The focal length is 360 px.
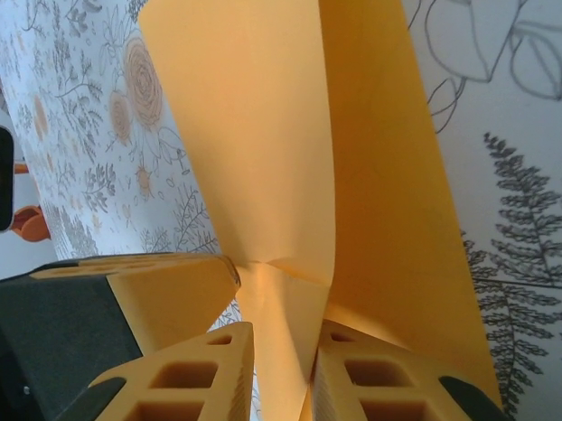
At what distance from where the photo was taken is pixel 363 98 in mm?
80

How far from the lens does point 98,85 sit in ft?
0.679

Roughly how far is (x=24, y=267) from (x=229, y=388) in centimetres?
67.1

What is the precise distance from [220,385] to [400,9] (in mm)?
78

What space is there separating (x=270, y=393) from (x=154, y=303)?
6.4 centimetres

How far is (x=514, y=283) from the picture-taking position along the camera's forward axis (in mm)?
67

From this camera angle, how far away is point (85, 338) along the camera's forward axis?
0.330 feet

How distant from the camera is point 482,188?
67 mm

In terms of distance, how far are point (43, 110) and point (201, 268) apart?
0.319m

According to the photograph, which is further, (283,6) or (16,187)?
(16,187)

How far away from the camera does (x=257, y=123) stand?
10.8 cm

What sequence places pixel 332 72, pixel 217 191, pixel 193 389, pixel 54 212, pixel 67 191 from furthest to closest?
pixel 54 212, pixel 67 191, pixel 217 191, pixel 332 72, pixel 193 389

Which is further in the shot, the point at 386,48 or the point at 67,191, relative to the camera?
the point at 67,191

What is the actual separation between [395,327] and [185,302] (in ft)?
0.208

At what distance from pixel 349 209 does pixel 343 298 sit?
28mm

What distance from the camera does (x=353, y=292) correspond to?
3.90 inches

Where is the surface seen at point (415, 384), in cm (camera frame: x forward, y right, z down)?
(6.2, 2.3, 3.0)

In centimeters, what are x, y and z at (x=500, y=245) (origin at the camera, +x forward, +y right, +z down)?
(6.8, 4.2, 0.7)

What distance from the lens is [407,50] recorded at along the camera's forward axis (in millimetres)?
70

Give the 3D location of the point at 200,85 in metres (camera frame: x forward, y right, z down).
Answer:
(0.125, -0.029, -0.044)

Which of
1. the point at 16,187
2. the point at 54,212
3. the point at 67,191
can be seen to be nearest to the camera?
the point at 67,191

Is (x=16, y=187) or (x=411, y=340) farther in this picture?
(x=16, y=187)

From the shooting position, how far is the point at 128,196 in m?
0.220
